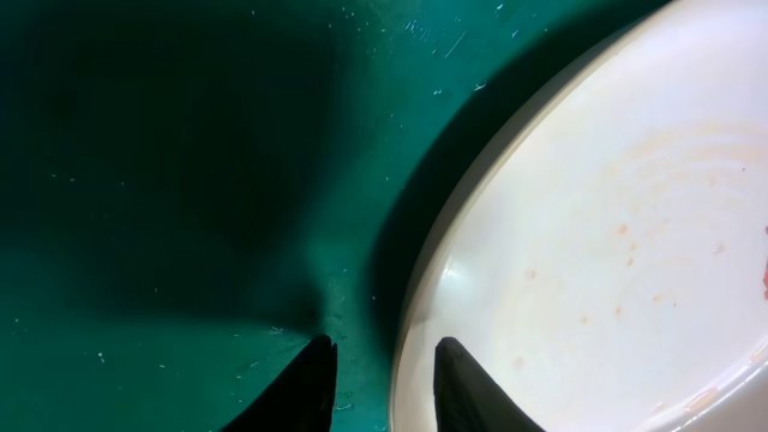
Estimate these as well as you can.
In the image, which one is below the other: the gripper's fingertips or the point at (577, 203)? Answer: the gripper's fingertips
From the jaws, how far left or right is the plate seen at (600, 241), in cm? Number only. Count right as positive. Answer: +6.1
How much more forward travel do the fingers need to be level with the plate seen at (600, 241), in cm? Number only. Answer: 2.4
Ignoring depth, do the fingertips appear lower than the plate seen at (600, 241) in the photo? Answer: yes
